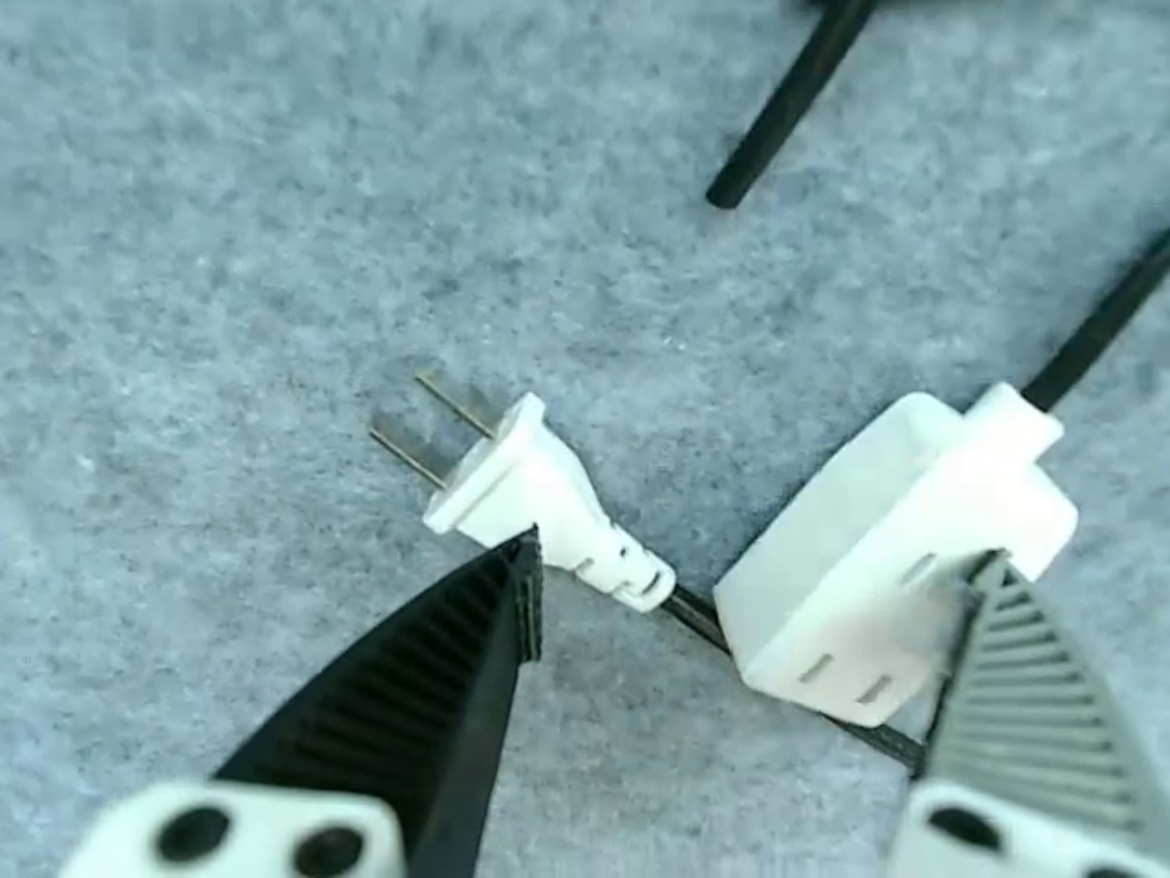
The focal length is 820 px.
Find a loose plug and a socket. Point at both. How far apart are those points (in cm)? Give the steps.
Loose plug: pixel (532, 483), depth ≈ 12.4 cm
Socket: pixel (896, 551), depth ≈ 11.4 cm
Offset in the image plane ≈ 5.2 cm
Depth offset = 12.4 − 11.4 = 1.0 cm
Straight-line distance = √(offset in the image plane² + depth offset²) = √(5.2² + 1.0²) = 5.3 cm
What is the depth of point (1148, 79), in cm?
9.6
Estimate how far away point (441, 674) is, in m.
0.100
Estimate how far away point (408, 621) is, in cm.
10.6
